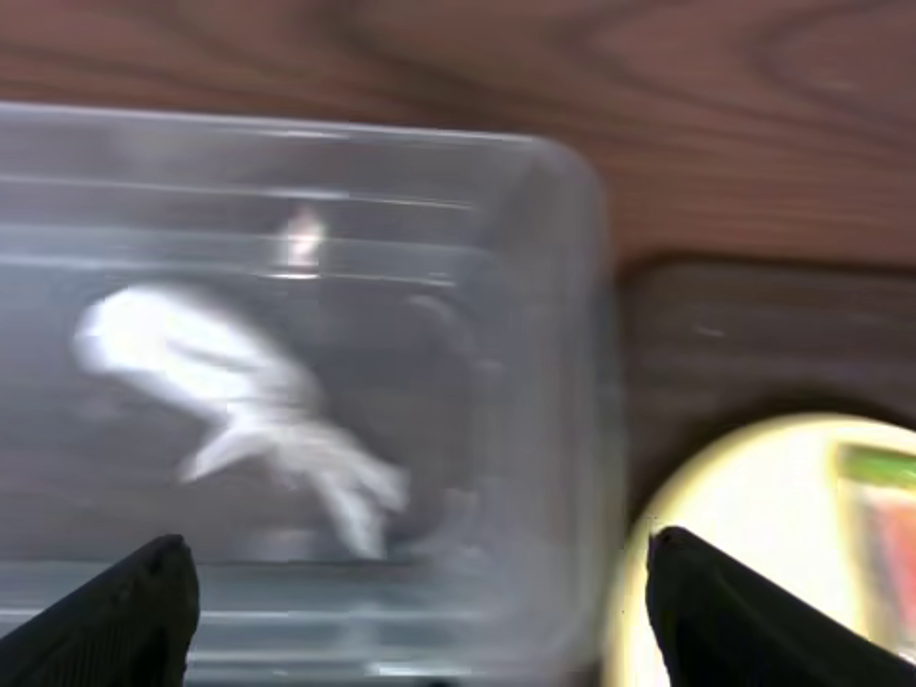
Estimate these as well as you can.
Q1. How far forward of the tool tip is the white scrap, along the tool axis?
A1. 11.7 cm forward.

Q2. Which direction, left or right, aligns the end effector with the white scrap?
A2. I'm going with left.

